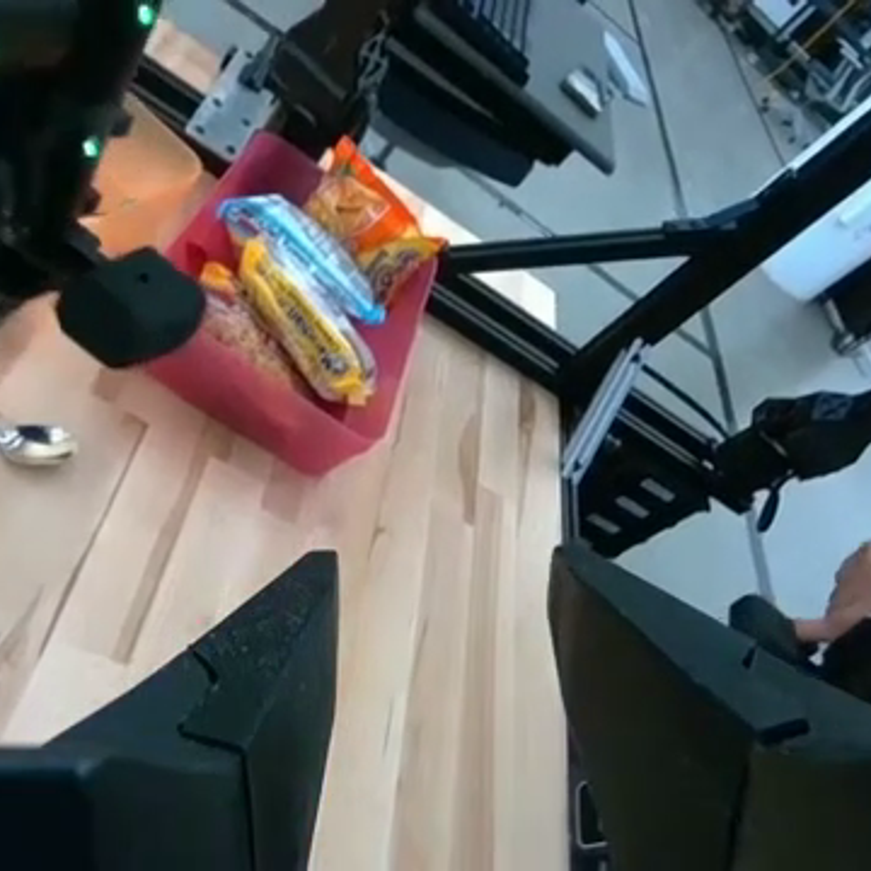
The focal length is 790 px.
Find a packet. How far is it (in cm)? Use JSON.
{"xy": [356, 206], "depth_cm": 60.6}
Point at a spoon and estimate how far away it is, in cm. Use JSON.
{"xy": [35, 446], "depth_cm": 45.0}
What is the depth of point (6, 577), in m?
0.408
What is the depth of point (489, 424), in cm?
72.8
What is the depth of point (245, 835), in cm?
6.0
